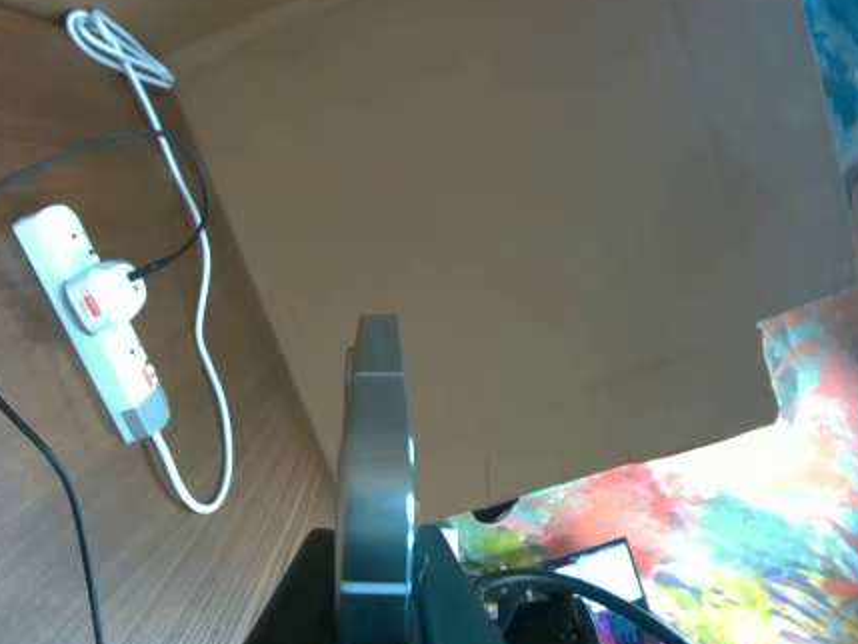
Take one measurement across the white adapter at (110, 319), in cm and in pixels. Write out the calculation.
Physical size: about 20.1 cm
Endpoints: (52, 207), (165, 423)
Size in pixels = sqrt((165 - 52)^2 + (423 - 207)^2) = 244 px
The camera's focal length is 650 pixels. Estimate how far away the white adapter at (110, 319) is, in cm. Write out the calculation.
Distance from the camera = focal length * physical size / size in pixels = 650 * 20.1 / 244 = 53.5 cm
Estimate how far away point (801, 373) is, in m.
2.221
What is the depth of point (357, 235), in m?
0.894
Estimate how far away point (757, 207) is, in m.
0.818
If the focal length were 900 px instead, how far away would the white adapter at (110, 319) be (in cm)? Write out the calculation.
Distance from the camera = focal length * physical size / size in pixels = 900 * 20.1 / 244 = 74.1 cm
